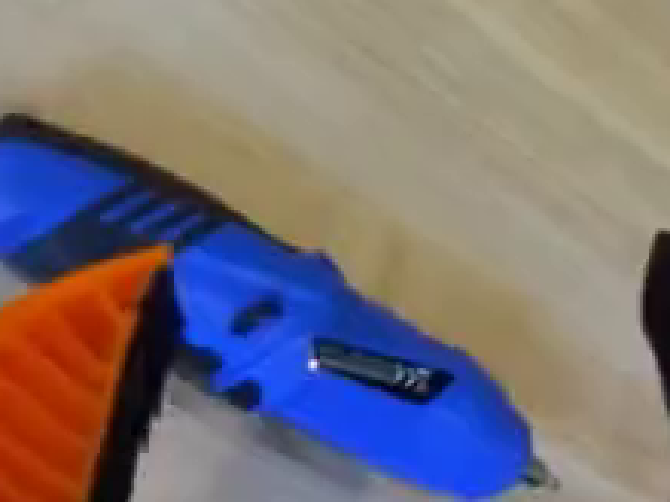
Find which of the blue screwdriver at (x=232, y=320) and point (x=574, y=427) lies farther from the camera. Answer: point (x=574, y=427)
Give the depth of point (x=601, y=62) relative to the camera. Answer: 47.7 centimeters
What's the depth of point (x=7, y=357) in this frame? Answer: 15.0 centimeters
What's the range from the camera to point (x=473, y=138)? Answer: 43.1 centimeters
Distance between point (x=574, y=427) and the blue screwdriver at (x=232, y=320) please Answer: 17.4 centimeters
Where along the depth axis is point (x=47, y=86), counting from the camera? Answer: 34.4 centimeters
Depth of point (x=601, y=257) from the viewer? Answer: 45.8 centimeters
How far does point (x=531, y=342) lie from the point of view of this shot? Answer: 43.0 centimeters
